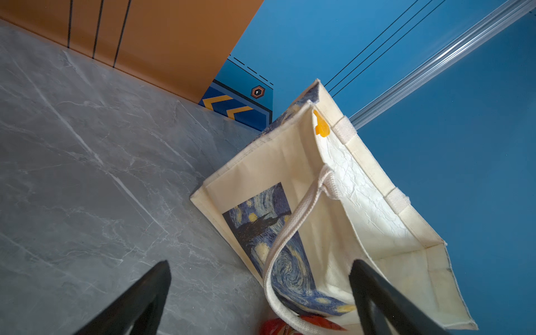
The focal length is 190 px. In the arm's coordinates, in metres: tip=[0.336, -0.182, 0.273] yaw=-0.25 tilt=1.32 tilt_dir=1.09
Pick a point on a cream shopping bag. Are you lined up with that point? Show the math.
Cream shopping bag: at (313, 194)
Where the gripper would land, going straight down: (124, 321)
Error right in the picture ≈ 0.075 m
Error up in the picture ≈ 0.082 m
Picture right, in the arm's axes = (cos(yaw), sin(yaw)) = (cos(-0.25), sin(-0.25)) = (0.969, -0.247)
Picture up, in the arm's axes = (-sin(yaw), cos(yaw)) = (0.247, 0.969)
Move = error right × picture right + error up × picture up = 0.075 × (0.969, -0.247) + 0.082 × (0.247, 0.969) = (0.093, 0.061) m
New position = tip + move = (0.336, -0.182) + (0.093, 0.061) = (0.429, -0.121) m
Length of the move = √(0.093² + 0.061²) = 0.111 m
Lined up (within 0.02 m)? 0.111 ≥ 0.02, so no
